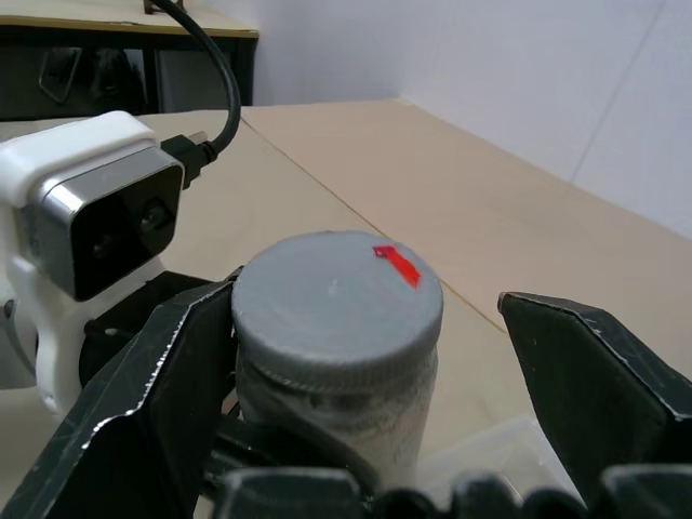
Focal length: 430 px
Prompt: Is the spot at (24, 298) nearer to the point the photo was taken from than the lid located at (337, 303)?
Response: no

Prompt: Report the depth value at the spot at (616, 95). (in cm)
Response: around 58.9 cm

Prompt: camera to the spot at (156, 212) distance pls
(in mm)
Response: around 139 mm

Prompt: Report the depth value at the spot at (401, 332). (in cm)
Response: around 8.8 cm

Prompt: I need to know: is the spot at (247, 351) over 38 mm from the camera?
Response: yes

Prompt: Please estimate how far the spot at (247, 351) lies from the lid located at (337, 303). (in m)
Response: around 0.021 m

